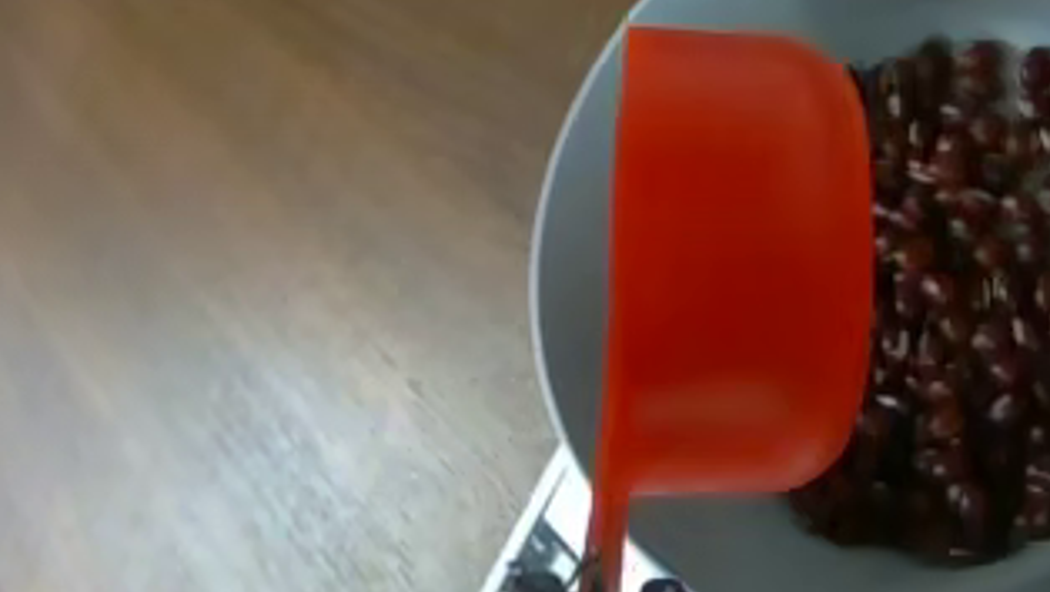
**Question:** Could you tell me whether the scoop would fit into a gap 5 cm wide?
**Answer:** yes

**Question:** What is the maximum extent of the scoop in cm?
**Answer:** 5.9 cm

**Question:** I want to know how far the beans at (1028,336) is from the scoop at (737,289). [cm]
**Answer:** 7.9 cm

